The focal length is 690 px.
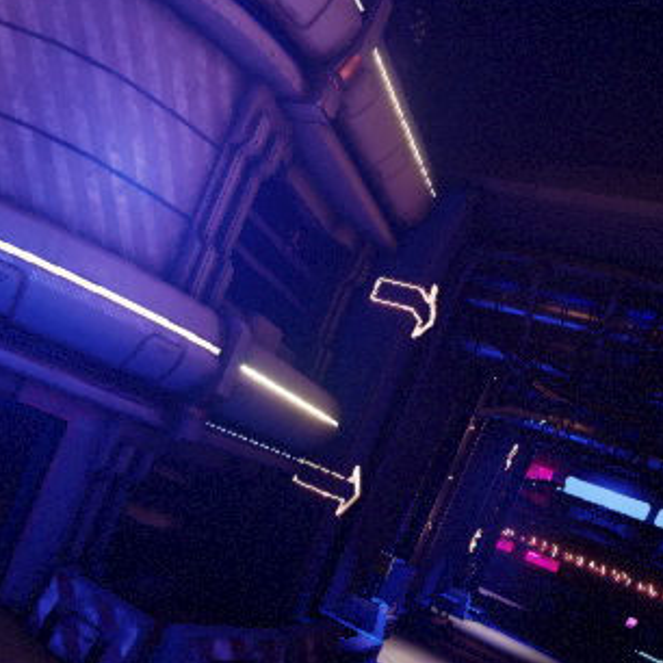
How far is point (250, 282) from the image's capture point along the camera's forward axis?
38.0 feet

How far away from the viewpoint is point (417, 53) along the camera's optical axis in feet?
47.8

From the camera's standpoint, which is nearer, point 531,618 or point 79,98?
point 79,98

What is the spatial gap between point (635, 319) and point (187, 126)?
10957 millimetres

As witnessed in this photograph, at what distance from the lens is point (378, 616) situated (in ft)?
49.5

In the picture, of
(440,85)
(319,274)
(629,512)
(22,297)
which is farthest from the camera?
(629,512)

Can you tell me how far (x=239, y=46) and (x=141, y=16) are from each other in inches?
48.1

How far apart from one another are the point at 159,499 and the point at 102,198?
4.93 m

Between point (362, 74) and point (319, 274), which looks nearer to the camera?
point (362, 74)

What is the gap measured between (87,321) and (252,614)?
790 cm

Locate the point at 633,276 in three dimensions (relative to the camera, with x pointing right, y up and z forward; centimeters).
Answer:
(567, 90, 1541)

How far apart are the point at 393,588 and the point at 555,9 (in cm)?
1214

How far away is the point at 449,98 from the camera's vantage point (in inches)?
581

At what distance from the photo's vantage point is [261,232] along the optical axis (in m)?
11.5

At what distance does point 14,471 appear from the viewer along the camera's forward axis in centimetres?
836

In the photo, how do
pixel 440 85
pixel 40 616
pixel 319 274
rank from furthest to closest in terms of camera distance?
1. pixel 440 85
2. pixel 319 274
3. pixel 40 616

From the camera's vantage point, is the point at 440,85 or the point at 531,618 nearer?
the point at 440,85

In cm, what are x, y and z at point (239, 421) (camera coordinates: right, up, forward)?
(-145, -141, 1057)

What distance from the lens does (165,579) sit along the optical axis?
435 inches

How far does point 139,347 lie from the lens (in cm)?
789

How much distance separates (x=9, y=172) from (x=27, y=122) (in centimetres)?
60

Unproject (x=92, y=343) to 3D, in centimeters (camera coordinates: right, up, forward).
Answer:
(-273, -13, 758)

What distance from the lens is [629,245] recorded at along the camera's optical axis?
1460 cm
